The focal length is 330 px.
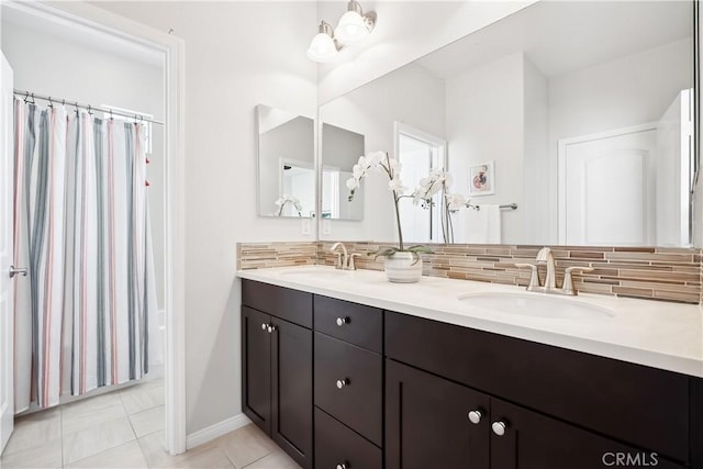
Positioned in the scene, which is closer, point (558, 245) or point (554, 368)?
point (554, 368)

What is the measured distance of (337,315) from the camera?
124 centimetres

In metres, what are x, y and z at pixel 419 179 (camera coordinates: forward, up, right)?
(1.67, 0.28, 0.34)

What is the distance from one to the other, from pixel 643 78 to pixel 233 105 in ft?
5.83

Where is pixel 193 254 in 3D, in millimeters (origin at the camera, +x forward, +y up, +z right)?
(1680, -100, -801)

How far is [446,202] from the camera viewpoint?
156 centimetres

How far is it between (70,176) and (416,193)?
213 cm

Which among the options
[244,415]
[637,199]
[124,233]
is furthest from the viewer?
[124,233]

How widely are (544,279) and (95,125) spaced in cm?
272

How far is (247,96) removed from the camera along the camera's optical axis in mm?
1888

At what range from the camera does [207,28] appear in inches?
68.0

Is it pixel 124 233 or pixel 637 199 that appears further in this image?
pixel 124 233

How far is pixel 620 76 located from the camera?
109cm

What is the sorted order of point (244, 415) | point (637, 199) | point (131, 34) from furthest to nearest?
point (244, 415) > point (131, 34) > point (637, 199)

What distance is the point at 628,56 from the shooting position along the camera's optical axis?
108 centimetres

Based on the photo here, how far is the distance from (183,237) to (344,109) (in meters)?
1.20

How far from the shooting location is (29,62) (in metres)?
2.14

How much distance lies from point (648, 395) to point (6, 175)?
248 centimetres

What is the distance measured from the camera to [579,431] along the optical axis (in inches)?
26.8

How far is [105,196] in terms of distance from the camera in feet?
7.16

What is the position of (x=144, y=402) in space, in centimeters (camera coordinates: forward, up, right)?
(212, -108, -133)

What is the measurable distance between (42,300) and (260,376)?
140 cm

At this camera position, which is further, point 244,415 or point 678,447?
point 244,415
